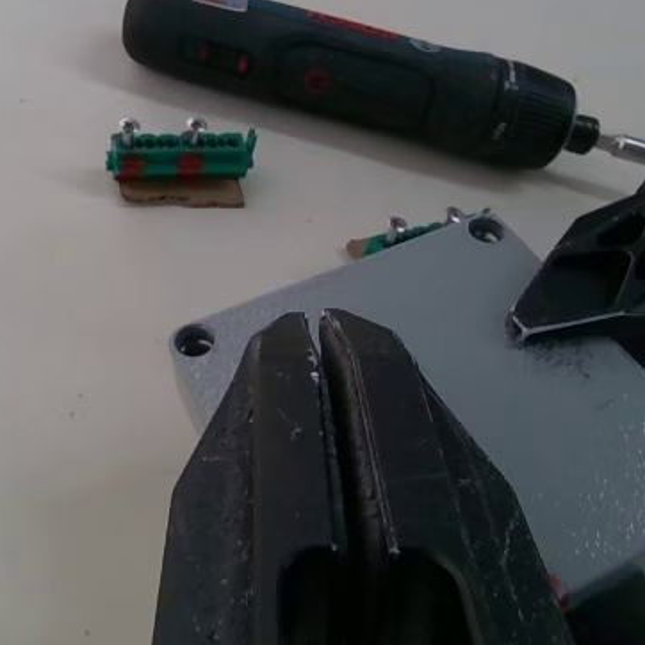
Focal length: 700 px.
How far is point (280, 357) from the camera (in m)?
0.079
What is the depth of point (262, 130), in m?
0.261
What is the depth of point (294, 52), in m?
0.247
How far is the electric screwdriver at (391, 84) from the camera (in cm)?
24.8
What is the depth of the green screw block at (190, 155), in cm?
22.7
